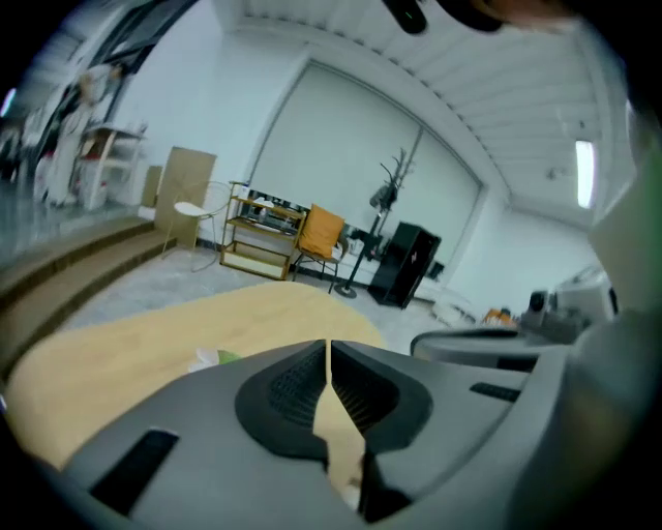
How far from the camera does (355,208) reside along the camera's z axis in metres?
1.904

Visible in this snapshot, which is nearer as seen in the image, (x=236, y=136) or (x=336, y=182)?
(x=236, y=136)

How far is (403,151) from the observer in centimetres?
139.3

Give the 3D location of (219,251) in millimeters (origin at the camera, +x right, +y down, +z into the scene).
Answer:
(-1220, -143, 1548)

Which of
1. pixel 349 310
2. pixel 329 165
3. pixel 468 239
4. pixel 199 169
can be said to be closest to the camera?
pixel 349 310

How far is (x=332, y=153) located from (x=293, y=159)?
1.514 feet

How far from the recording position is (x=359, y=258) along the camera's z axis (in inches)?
68.76

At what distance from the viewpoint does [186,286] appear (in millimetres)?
914

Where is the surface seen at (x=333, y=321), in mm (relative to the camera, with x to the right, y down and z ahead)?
(16, 194, 509)

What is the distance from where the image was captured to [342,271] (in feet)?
6.555

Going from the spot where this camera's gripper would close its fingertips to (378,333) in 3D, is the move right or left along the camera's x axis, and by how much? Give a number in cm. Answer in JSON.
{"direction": "right", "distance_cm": 17.0}

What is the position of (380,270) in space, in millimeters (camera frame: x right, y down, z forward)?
(669, 90, 1989)

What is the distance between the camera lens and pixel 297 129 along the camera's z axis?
56.48 inches

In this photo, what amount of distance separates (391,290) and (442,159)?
2181mm

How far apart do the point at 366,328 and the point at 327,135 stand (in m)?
1.992

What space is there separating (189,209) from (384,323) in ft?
6.863

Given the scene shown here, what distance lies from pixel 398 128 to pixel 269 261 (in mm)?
2343

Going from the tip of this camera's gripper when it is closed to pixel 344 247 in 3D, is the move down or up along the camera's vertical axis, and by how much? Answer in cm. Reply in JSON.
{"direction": "up", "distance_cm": 21.7}

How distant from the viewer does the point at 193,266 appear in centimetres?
113.8

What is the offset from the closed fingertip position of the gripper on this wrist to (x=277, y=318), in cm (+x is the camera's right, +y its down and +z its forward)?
(-15.4, 10.3, 31.3)

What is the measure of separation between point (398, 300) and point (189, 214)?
2.414 meters

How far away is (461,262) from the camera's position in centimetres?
237.1

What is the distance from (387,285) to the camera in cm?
179.9

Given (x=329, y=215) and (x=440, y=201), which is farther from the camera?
(x=440, y=201)

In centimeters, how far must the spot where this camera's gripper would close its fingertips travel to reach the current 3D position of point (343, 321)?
44.9

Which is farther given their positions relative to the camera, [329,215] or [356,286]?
[356,286]

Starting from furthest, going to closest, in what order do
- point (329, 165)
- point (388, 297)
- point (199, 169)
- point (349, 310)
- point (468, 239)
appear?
point (468, 239) → point (388, 297) → point (329, 165) → point (199, 169) → point (349, 310)
